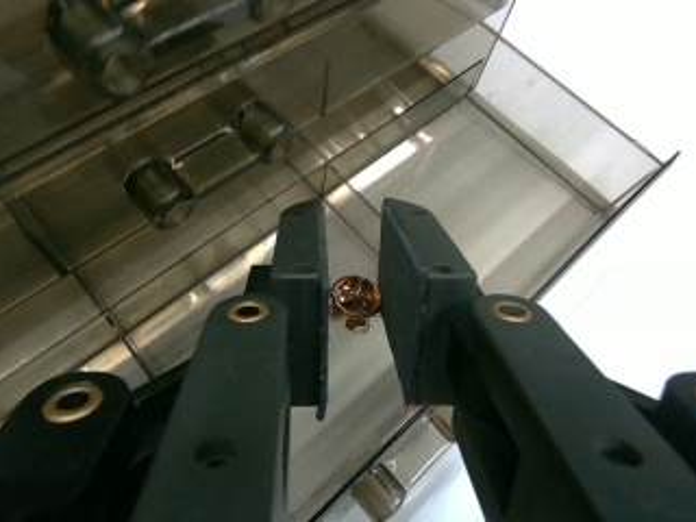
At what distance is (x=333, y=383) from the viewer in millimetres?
133

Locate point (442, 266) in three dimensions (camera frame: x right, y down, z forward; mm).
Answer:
(17, 1, 86)

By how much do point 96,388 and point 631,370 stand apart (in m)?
0.148

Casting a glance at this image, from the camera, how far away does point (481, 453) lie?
0.076m

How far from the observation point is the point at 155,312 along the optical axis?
0.438 ft

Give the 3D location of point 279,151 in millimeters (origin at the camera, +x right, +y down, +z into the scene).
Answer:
(-15, -24, 101)

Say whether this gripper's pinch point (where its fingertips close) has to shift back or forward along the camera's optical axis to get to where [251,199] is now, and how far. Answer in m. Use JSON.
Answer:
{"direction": "forward", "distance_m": 0.038}

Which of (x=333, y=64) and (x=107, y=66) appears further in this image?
(x=333, y=64)

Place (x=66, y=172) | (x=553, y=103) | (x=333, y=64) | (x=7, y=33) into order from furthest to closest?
(x=553, y=103)
(x=333, y=64)
(x=66, y=172)
(x=7, y=33)

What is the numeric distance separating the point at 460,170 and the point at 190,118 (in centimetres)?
10.9

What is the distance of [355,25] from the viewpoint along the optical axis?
105mm

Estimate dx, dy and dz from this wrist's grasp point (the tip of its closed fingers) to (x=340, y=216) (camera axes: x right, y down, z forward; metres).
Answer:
(-0.006, -0.017, 0.046)

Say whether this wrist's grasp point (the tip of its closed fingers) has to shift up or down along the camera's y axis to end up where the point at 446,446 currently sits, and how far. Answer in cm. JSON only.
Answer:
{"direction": "down", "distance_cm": 4.9}

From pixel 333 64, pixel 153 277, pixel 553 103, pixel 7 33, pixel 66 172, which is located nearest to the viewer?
pixel 7 33

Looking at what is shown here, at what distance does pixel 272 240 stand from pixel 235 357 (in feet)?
0.283

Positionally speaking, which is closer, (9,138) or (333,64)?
(9,138)

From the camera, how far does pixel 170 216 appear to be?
9.0 cm

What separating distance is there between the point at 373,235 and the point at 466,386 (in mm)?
81

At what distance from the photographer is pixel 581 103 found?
200mm

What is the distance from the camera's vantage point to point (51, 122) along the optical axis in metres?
0.071

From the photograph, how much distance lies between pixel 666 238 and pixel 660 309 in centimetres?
3.0

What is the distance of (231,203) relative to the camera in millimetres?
146

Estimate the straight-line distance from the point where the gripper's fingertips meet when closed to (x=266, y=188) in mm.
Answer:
56

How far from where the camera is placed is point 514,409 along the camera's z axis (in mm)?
63

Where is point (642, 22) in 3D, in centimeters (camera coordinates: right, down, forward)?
(13.9, -11.2, 23.0)

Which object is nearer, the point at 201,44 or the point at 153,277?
the point at 201,44

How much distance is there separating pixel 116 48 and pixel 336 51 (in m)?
0.058
